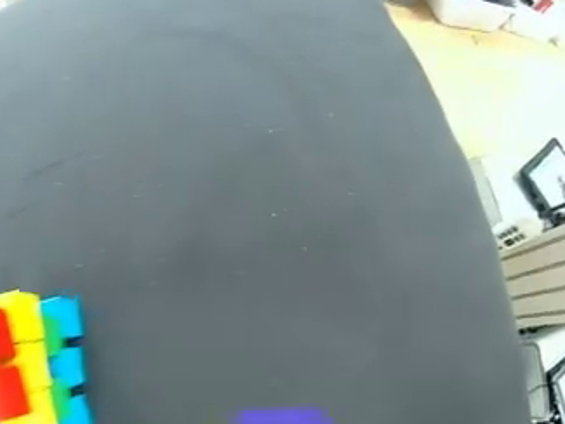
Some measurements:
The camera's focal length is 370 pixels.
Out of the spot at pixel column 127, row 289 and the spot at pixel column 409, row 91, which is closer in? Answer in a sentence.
That's the spot at pixel column 127, row 289.
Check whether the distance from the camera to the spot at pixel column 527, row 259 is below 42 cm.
nope
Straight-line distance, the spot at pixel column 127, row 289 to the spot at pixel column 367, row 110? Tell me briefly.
26.0 cm
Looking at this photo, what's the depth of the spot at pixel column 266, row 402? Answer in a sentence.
I'd say 24.0 cm.
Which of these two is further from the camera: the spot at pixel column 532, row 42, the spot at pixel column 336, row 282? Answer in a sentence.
The spot at pixel column 532, row 42 lies farther out.
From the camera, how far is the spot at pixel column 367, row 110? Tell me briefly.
Roughly 33.0 cm from the viewpoint.
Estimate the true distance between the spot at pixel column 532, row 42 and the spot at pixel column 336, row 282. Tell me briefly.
roughly 209.8 cm
